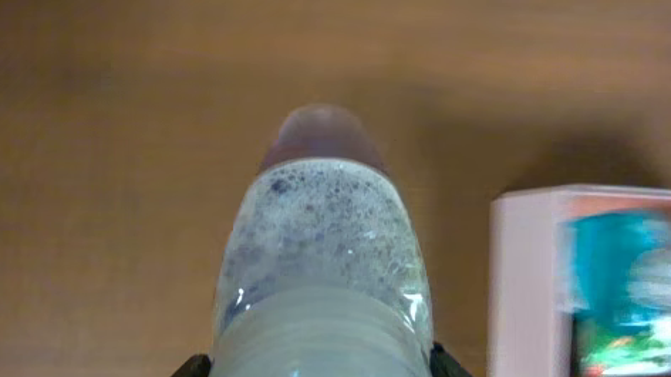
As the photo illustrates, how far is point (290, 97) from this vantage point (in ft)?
1.266

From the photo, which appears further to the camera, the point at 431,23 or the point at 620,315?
the point at 431,23

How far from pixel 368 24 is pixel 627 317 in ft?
0.955

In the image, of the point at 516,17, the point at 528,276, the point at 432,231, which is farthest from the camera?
the point at 516,17

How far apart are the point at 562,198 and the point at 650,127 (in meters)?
0.185

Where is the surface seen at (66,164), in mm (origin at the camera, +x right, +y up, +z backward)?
(-211, 19, -357)

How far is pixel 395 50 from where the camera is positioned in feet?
1.317

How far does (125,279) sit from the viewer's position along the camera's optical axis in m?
0.356

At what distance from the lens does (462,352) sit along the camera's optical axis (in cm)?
38.8

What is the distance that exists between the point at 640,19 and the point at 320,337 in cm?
49.1

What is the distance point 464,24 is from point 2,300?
43.9 cm

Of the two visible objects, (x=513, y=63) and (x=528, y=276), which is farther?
(x=513, y=63)

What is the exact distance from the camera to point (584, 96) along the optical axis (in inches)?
16.64

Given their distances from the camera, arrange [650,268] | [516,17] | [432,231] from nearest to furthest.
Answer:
[650,268] < [432,231] < [516,17]

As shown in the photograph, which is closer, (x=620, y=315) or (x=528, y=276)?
(x=620, y=315)

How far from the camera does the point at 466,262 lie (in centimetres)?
39.5

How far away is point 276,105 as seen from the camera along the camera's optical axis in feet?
1.259

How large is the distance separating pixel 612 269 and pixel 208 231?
28.5cm

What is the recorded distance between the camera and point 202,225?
0.367 meters

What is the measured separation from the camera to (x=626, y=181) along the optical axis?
421 mm

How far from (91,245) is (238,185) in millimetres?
123

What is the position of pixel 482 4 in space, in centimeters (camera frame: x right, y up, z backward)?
(12.9, 16.1, -41.6)

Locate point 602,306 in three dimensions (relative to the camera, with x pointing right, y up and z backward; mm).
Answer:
(168, -75, -289)
